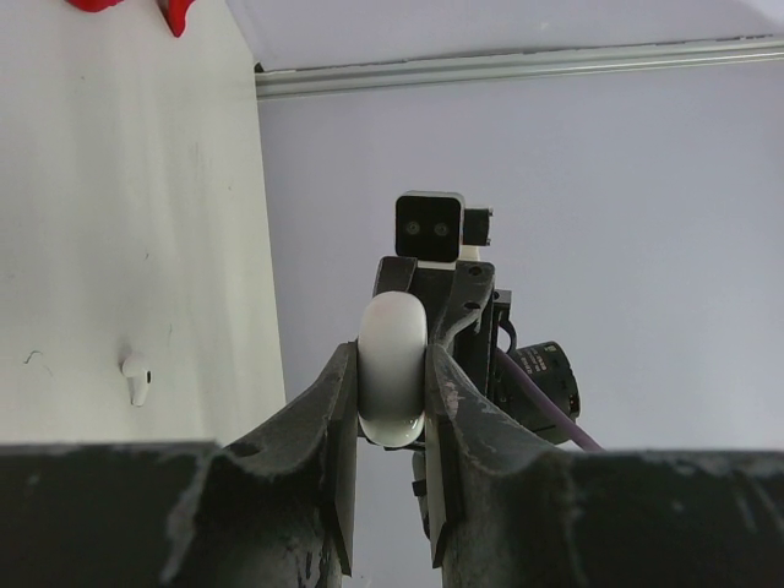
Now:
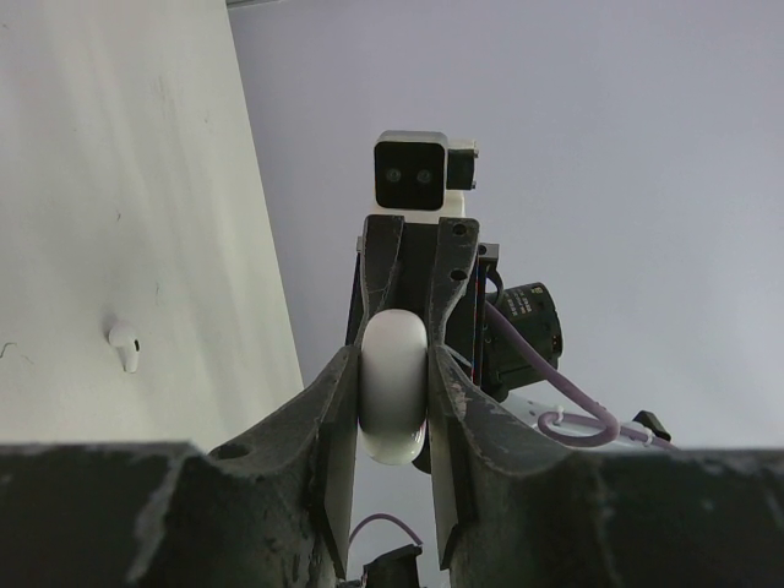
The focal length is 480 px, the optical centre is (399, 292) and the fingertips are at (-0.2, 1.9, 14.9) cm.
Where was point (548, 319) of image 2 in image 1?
[563, 376]
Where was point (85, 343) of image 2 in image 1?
[99, 367]
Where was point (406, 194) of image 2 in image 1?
[423, 246]
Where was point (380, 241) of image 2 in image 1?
[392, 275]
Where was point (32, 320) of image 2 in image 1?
[58, 333]
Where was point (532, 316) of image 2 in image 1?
[547, 374]
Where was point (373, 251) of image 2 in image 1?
[385, 282]
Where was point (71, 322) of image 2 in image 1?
[91, 344]
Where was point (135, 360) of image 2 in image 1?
[144, 393]
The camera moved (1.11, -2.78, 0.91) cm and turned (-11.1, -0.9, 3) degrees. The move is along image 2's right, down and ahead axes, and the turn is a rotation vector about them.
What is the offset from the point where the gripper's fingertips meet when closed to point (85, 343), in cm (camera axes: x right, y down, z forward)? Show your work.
Same point in image 1: (99, 367)
Lens distortion: small
With the camera's turn undone = (99, 367) rotated by (11.1, 0.9, -3) degrees = (115, 288)
Shift in y = 288 - 343 = -55 px
Pixels from centre = 288 - 292 = -4 px
Depth = (focal length * move down - pixels from centre * move ahead) / shift = (480 * (-2.78) - (-4) * 0.91) / (-55) = (-1334.4 - (-3.64)) / (-55) = -1330.76 / (-55) = 24.2 cm
Right of the camera: about -16.1 cm
Down from the camera: about 2.6 cm
From the fingertips = (right, down, depth) - fingertips = (-16.1, 2.6, 24.2) - (-0.2, 1.9, 14.9) = (-15.9, 0.7, 9.3) cm
Between the fingers? no
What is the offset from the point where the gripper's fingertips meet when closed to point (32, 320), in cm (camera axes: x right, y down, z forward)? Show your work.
Same point in image 1: (58, 333)
Lens distortion: small
With the camera's turn undone = (58, 333) rotated by (11.1, 0.9, -3) degrees = (70, 257)
Shift in y = 257 - 320 = -63 px
Pixels from centre = 257 - 292 = -35 px
Depth = (focal length * move down - pixels from centre * move ahead) / shift = (480 * (-2.78) - (-35) * 0.91) / (-63) = (-1334.4 - (-31.85)) / (-63) = -1302.55 / (-63) = 20.7 cm
Right of the camera: about -16.1 cm
Down from the camera: about 1.2 cm
From the fingertips = (right, down, depth) - fingertips = (-16.1, 1.2, 20.7) - (-0.2, 1.9, 14.9) = (-15.9, -0.7, 5.8) cm
Between the fingers? no
